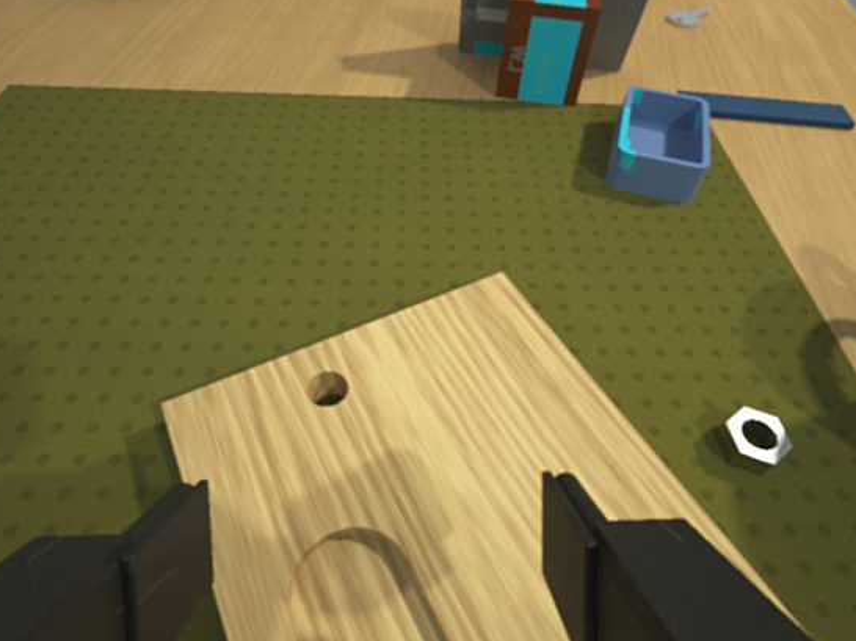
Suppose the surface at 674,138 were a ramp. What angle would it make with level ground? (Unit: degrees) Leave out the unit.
0
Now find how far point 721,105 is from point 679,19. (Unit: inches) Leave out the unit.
5
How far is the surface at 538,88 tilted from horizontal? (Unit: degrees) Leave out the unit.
90
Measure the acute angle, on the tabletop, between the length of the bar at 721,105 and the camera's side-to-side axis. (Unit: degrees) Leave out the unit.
6
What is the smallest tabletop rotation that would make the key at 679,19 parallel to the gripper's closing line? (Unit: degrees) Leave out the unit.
37
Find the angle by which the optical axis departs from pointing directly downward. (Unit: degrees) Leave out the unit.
39
